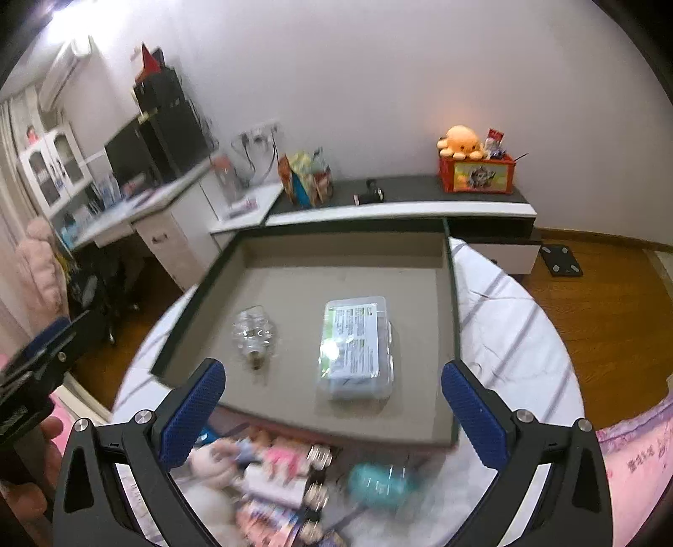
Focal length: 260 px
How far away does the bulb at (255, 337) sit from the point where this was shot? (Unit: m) I'd estimate 0.253 meters.
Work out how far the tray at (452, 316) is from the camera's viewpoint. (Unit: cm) The tray at (452, 316) sits about 19.8 centimeters away.
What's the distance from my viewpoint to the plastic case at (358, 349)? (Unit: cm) It's 20.4 centimeters away.
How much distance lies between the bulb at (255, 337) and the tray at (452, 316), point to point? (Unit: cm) Approximately 18.8 centimeters.
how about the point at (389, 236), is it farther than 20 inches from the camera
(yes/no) No
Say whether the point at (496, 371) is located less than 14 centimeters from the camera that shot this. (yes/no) No
